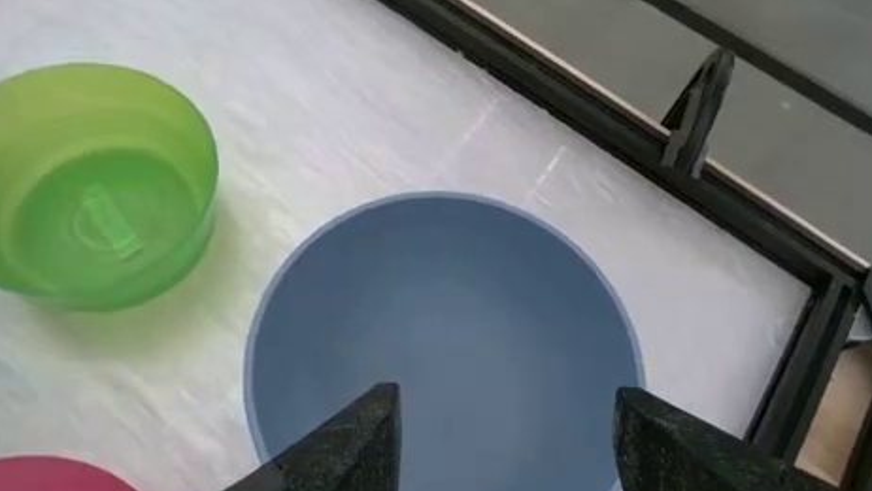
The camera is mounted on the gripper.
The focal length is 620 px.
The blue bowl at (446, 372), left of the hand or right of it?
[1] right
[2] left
2

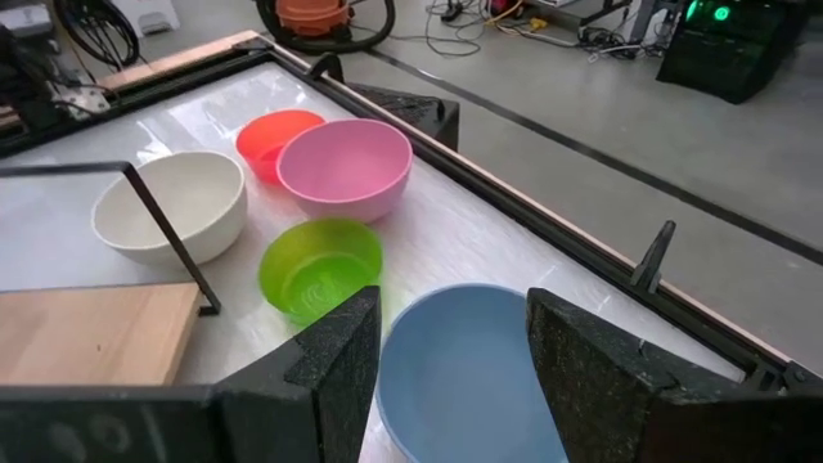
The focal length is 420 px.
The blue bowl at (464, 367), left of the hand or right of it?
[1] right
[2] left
1

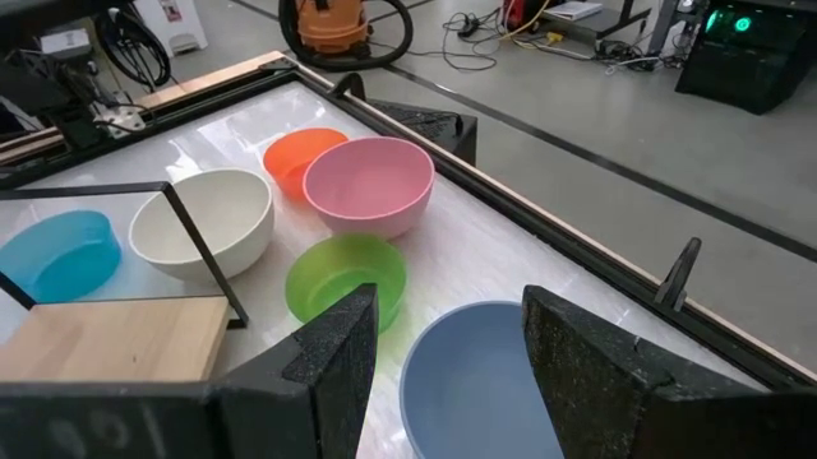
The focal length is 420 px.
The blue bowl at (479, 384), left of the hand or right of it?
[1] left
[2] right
2

